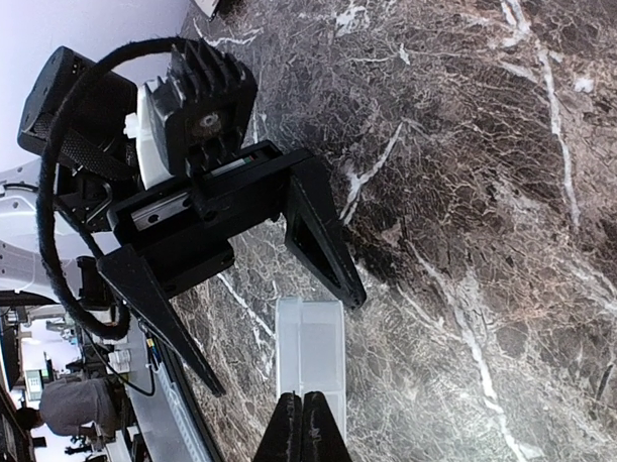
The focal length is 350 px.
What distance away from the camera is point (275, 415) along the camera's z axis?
7.8 centimetres

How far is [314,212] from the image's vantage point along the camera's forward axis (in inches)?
6.77

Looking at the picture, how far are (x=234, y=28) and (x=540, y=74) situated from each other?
0.319 m

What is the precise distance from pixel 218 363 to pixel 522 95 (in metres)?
0.362

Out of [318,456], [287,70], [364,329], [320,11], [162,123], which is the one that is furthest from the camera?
[287,70]

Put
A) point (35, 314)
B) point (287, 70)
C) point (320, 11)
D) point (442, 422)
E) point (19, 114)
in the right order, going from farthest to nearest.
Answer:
point (35, 314)
point (19, 114)
point (287, 70)
point (320, 11)
point (442, 422)

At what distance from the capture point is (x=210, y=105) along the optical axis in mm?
107

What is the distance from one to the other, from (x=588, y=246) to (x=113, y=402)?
2.836m

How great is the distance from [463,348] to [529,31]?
0.157 metres

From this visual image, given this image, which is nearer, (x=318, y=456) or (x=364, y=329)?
(x=318, y=456)

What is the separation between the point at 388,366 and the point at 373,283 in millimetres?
50

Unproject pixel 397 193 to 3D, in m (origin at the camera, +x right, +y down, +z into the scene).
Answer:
(0.049, -0.021, 0.185)

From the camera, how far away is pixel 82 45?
43.7 centimetres

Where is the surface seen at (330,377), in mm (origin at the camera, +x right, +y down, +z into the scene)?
(7, 47, 103)

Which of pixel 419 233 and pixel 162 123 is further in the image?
pixel 419 233

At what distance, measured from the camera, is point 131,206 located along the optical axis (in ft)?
0.513

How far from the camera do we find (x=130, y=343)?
71.2 cm

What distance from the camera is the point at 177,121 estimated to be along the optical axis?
0.341 ft

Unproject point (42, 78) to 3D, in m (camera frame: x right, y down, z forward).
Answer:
(-0.156, -0.091, 0.148)

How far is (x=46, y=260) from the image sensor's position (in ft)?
0.378

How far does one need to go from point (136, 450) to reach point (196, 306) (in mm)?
724

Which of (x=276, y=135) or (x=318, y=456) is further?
(x=276, y=135)

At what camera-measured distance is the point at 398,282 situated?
7.25 inches
